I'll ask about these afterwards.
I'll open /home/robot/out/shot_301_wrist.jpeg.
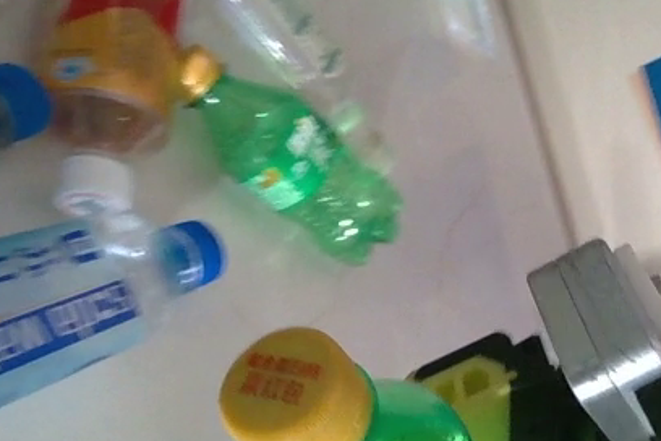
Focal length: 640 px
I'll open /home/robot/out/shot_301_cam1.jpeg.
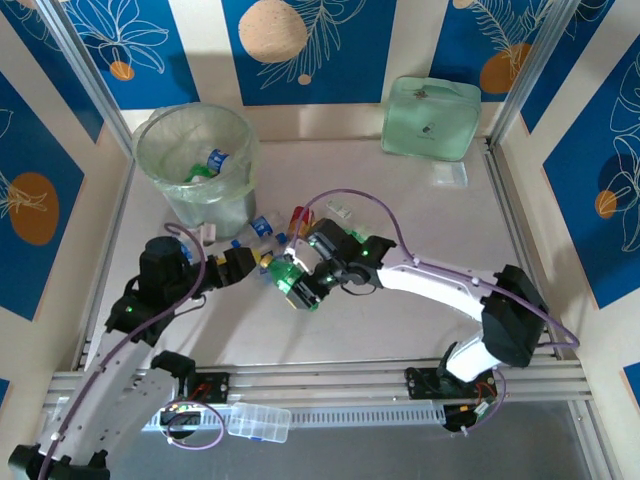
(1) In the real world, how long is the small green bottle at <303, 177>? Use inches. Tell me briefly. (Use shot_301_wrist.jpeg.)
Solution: 5.6 inches end to end.
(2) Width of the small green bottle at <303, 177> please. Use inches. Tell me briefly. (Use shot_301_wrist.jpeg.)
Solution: Somewhere near 2.3 inches.
